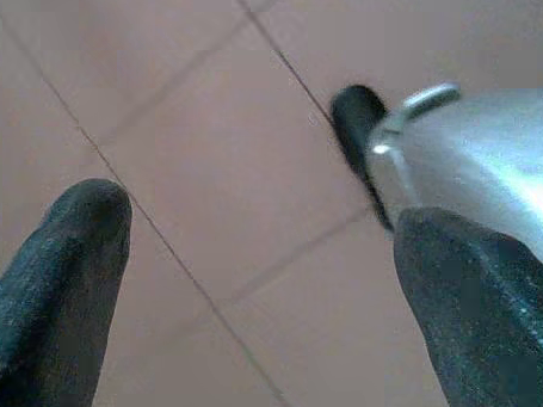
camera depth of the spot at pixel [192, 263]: 72 centimeters
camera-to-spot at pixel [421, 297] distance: 9 centimeters
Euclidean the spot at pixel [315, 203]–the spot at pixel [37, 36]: 47 centimeters
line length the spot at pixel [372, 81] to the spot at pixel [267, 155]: 16 centimeters
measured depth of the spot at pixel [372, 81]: 61 centimeters
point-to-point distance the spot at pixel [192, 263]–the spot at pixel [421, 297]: 65 centimeters
